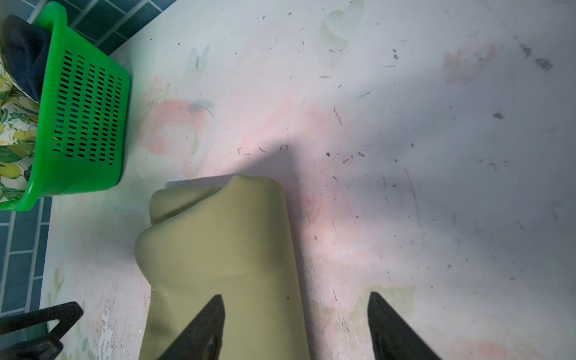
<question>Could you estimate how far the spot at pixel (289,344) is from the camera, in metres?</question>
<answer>I'd say 0.146 metres.</answer>
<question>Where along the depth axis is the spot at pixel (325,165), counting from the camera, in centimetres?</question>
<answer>I'd estimate 17.3 centimetres.</answer>
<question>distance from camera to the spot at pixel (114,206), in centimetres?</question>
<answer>Depth: 34.2 centimetres.</answer>
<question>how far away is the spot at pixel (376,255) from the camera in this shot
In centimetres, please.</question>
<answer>It's 14.8 centimetres away.</answer>
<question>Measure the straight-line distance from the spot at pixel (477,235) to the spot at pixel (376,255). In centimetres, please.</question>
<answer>It comes to 6.0 centimetres.</answer>
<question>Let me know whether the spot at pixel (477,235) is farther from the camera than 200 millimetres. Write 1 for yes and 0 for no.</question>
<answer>0</answer>
